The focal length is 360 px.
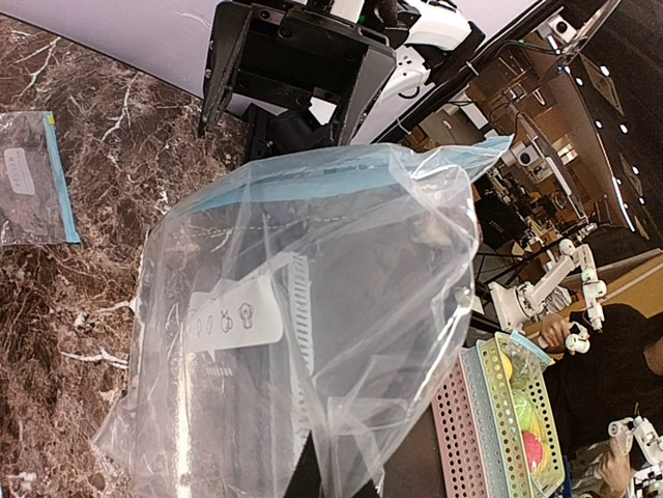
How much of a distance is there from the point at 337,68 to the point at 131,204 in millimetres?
318

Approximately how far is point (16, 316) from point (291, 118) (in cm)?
43.5

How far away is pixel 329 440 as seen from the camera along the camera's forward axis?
0.255 ft

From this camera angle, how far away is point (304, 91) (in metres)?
0.215

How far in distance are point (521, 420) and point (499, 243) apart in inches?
142.62

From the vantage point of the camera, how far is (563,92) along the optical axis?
382.8 cm

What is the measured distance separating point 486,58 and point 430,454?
74.4 centimetres

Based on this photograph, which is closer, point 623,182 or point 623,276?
point 623,276

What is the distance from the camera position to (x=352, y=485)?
0.204 ft

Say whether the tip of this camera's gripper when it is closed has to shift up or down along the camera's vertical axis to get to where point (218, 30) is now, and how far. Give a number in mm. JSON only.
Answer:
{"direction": "up", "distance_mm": 168}

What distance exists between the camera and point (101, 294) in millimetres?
322

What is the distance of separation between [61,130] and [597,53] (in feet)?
18.154

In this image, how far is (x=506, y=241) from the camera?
143.68 inches

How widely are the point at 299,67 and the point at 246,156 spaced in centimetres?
40.0

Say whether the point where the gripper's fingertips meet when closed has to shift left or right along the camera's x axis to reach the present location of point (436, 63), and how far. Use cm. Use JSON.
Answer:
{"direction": "right", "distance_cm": 16.9}

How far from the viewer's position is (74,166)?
36.2 cm

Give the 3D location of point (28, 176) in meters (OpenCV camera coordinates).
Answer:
(-0.327, -0.082, 0.296)

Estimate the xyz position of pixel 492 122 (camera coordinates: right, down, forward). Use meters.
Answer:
(0.378, -0.284, 0.695)

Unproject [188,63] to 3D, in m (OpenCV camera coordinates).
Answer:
(-0.258, -0.359, 0.586)

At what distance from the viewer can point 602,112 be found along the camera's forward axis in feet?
11.481

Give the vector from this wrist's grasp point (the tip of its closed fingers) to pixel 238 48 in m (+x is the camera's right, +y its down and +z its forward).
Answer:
(-0.046, -0.159, 0.069)

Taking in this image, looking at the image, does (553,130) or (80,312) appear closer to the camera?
(80,312)

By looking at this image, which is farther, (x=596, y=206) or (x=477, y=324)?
(x=596, y=206)

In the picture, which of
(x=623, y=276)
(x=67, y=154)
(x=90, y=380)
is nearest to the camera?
(x=90, y=380)

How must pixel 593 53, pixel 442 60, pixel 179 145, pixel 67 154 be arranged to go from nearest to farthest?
pixel 67 154 < pixel 442 60 < pixel 179 145 < pixel 593 53

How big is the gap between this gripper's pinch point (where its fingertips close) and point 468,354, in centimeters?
52.2

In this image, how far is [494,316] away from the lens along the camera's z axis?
90.4 centimetres
